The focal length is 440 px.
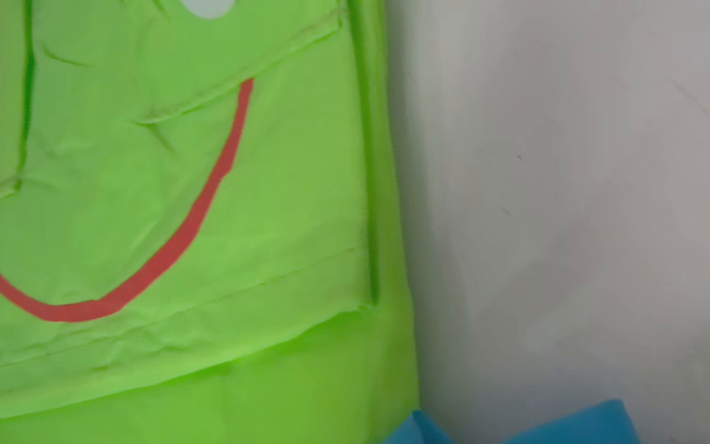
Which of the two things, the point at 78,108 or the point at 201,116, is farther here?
the point at 78,108

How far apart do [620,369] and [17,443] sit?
0.201m

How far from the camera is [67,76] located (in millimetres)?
191

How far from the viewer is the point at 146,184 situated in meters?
0.162

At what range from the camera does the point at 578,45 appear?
4.06 inches

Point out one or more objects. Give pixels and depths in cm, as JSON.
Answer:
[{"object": "green frog raincoat", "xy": [142, 162], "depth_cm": 16.4}]

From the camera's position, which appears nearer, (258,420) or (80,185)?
(258,420)

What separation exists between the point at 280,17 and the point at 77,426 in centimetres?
13.8

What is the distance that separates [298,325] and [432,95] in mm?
70

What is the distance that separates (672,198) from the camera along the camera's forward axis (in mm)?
87

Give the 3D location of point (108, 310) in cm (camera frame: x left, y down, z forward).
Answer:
(7.4, 2.7, 16.7)

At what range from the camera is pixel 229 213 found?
14.2 centimetres

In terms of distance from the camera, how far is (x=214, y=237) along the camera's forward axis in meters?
0.144

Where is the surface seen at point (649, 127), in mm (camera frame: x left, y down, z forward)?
(-70, -22, 92)

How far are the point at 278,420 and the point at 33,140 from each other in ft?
0.461

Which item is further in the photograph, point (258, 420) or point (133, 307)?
point (133, 307)

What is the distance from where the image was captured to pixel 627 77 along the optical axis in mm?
95

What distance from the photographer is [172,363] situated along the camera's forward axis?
14.8 centimetres
